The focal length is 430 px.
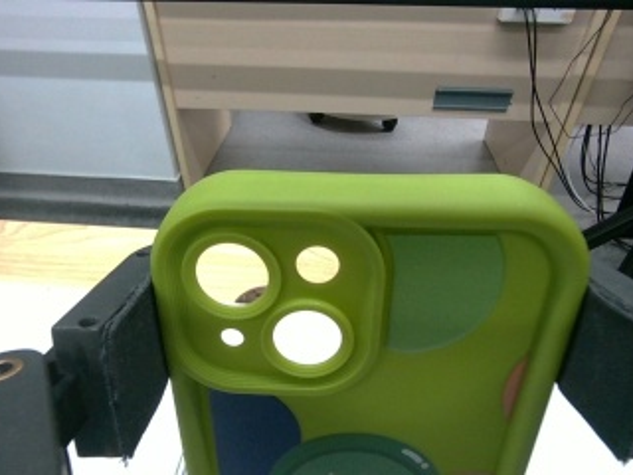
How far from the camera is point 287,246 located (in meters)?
0.07

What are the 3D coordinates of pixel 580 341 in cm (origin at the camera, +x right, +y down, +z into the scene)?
(4.8, 1.9, 7.8)

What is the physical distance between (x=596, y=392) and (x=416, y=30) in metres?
1.21

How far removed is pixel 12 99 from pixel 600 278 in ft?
5.44

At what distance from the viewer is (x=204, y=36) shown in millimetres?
1189

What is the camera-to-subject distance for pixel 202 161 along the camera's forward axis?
5.298ft

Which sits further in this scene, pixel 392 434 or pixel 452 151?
pixel 452 151

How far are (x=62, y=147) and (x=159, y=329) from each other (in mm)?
1604

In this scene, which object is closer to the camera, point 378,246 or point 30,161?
point 378,246

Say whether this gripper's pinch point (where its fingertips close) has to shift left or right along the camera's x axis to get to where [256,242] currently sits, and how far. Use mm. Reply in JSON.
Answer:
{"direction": "left", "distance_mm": 18}

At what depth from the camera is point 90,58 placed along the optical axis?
4.021ft

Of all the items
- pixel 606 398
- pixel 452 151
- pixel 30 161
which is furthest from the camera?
pixel 452 151

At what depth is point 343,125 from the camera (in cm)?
197.3

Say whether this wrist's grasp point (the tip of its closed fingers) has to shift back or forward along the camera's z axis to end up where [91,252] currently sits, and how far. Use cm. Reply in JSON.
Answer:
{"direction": "forward", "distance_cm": 23.9}

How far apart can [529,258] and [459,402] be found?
0.106ft

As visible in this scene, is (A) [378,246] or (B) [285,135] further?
(B) [285,135]

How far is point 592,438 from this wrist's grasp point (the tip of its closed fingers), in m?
0.19

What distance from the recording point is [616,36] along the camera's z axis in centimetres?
107.3

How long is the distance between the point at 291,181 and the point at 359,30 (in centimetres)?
119.7

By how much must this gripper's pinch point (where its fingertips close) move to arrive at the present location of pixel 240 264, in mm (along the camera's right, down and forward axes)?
(-67, 14, 221)

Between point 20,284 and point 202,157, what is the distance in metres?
1.37

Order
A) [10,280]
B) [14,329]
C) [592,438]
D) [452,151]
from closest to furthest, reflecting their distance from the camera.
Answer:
[592,438] < [14,329] < [10,280] < [452,151]

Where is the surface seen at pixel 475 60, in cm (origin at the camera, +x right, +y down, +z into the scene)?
(42.8, -47.7, 115.2)

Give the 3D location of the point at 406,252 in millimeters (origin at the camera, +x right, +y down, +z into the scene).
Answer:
(15, 3, 74)

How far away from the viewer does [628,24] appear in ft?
3.46

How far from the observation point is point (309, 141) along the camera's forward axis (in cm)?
185.9

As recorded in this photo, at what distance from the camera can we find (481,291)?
0.08 metres
